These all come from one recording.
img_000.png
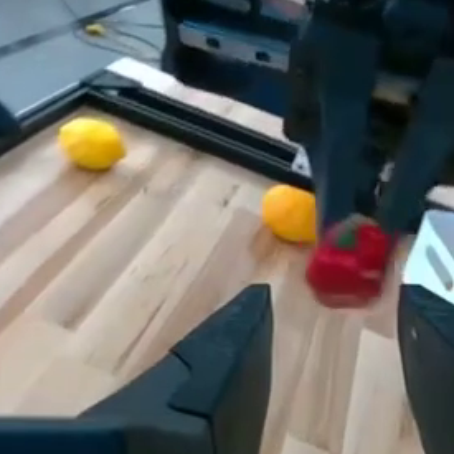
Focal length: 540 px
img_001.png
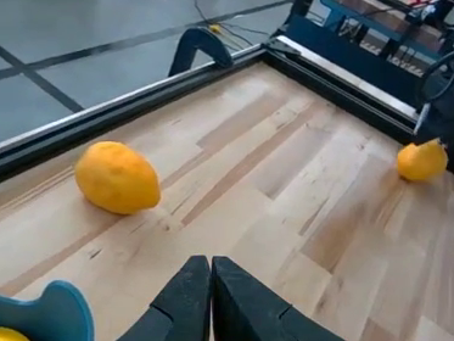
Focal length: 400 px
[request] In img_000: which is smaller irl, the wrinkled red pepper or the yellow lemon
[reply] the wrinkled red pepper
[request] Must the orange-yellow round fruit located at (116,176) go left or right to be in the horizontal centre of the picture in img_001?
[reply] right
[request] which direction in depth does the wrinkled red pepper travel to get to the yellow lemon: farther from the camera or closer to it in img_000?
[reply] farther
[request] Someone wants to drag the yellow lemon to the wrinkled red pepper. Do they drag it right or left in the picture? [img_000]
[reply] right
